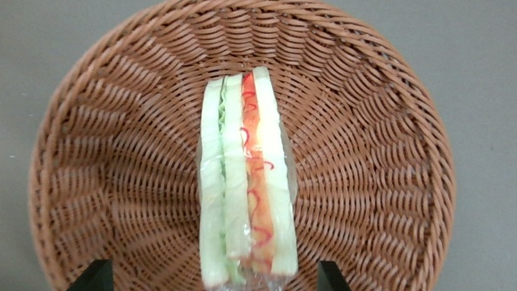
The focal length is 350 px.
L/R offset to the basket at (112,187) from the tips? (Unit: centimetres) Roughly is fine. Say it as you would aloud.
=> Nine centimetres left
